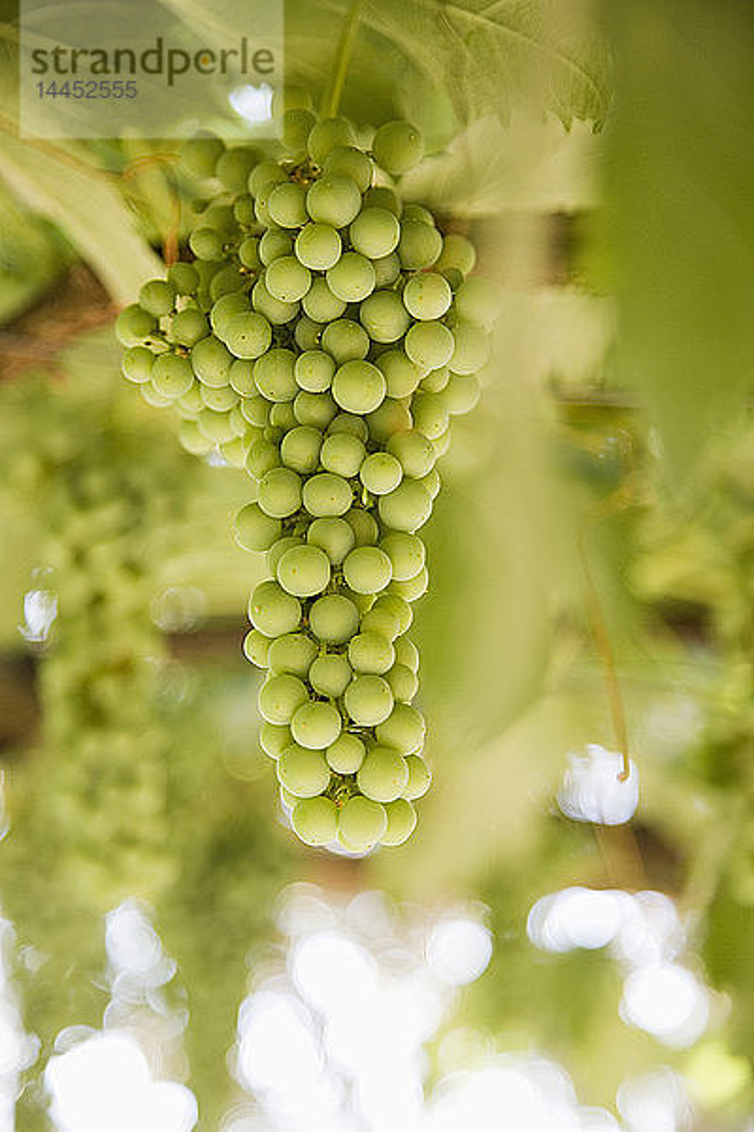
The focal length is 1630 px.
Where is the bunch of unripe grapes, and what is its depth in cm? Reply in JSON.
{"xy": [327, 436], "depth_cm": 43.0}
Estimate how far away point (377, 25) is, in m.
0.508
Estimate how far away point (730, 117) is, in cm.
42.5
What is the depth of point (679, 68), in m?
0.432
